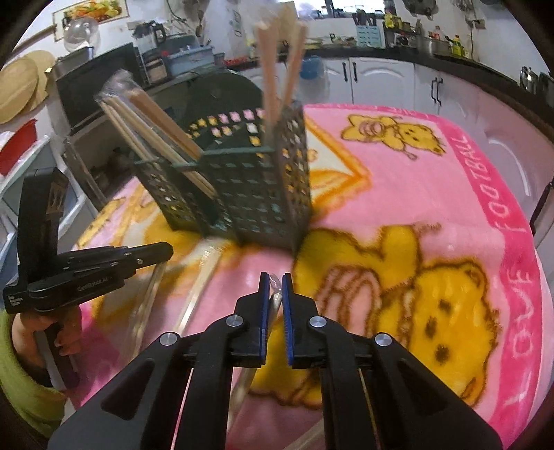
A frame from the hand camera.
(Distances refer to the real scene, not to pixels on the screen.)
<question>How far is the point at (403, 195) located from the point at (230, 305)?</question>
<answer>~0.227m</answer>
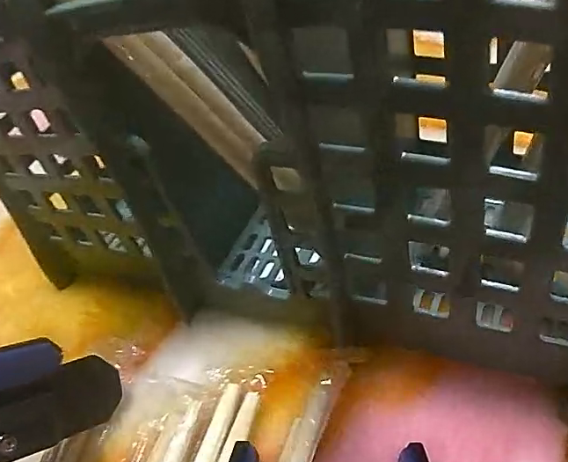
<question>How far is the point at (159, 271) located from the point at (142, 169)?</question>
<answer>~0.033m</answer>
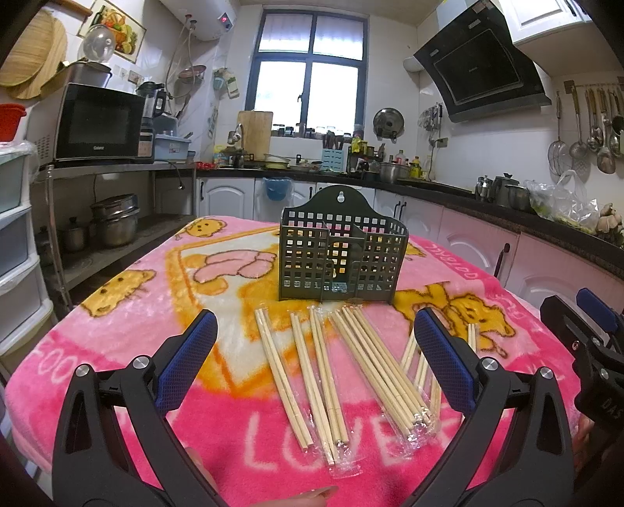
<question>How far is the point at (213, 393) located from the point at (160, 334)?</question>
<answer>~0.108m</answer>
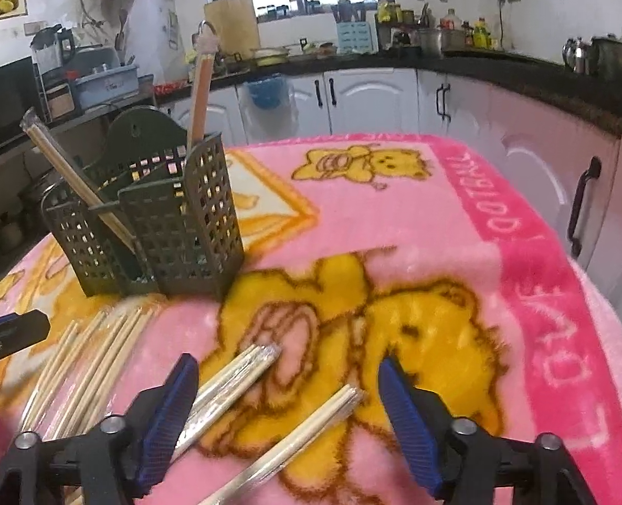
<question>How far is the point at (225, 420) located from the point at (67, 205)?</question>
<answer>~0.226m</answer>
